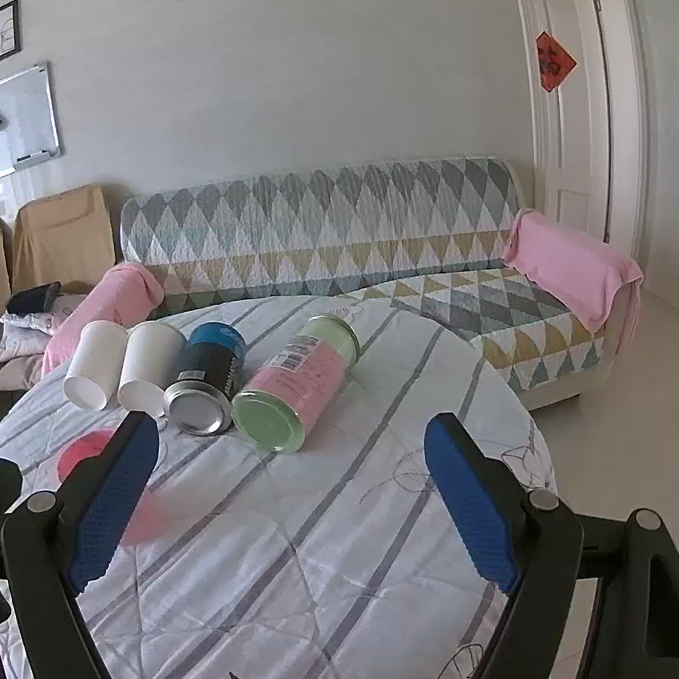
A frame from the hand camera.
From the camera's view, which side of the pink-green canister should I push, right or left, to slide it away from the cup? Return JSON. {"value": "left"}
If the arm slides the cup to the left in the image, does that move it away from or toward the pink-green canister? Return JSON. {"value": "away from"}
